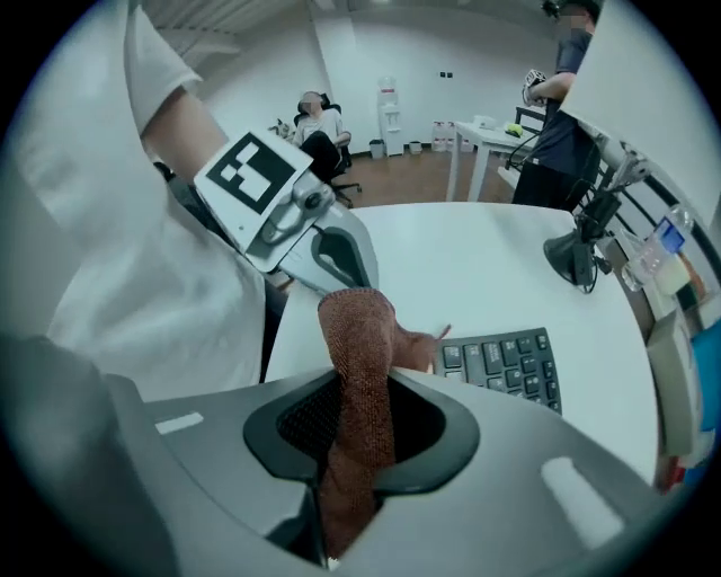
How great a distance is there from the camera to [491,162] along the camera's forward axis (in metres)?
2.05

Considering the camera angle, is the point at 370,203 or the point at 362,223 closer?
the point at 362,223

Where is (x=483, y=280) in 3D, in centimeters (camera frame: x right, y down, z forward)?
(15.8, -0.7, 19.3)

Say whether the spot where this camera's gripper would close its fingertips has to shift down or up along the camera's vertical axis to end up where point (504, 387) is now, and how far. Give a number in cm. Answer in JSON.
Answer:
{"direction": "down", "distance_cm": 3.7}

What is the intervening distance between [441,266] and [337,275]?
0.14 m

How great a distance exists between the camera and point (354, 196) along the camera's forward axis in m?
1.77

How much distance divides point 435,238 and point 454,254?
4.1cm

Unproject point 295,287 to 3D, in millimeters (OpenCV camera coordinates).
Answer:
(-96, 4, 239)

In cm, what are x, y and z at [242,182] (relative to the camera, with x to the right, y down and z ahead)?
(-8.1, -7.1, 9.2)

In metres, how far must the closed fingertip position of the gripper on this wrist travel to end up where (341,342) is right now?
0.02

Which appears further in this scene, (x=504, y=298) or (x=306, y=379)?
(x=504, y=298)

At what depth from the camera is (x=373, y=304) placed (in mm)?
113

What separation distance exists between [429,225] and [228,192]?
0.27 m

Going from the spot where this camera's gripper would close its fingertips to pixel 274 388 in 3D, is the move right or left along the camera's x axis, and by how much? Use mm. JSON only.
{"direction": "left", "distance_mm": 34}

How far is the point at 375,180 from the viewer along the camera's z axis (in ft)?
6.33

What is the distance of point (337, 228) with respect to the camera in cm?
16.3

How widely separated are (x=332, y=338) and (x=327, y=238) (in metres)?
0.10

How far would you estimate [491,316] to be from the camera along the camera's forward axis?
0.546ft

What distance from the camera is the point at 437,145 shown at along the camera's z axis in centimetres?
228.0

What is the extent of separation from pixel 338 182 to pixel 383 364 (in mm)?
2478

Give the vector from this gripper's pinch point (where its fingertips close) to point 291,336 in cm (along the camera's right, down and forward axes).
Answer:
(-8.0, 1.0, 9.1)

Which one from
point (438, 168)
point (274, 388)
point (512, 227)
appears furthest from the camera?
point (438, 168)

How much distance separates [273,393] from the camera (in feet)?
0.20

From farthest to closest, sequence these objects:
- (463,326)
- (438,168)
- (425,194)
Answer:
(438,168)
(425,194)
(463,326)

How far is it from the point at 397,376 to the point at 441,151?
353.9cm

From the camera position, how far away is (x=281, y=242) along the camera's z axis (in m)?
0.14
